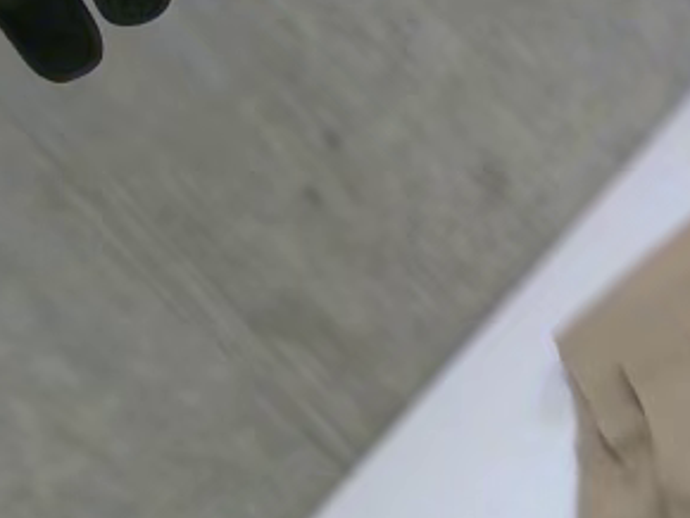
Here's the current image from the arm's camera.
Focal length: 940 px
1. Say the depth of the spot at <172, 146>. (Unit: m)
Measured from the camera, the spot at <172, 146> is 0.580 m away.
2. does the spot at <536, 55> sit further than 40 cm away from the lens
yes
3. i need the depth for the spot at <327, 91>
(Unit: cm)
The spot at <327, 91> is at a depth of 62.1 cm.
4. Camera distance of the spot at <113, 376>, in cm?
The spot at <113, 376> appears at a camera distance of 56.1 cm.
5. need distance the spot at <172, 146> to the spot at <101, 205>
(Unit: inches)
The Euclidean distance from the spot at <172, 146> to the spot at <101, 205> measures 2.2 in.
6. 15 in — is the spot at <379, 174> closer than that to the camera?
no
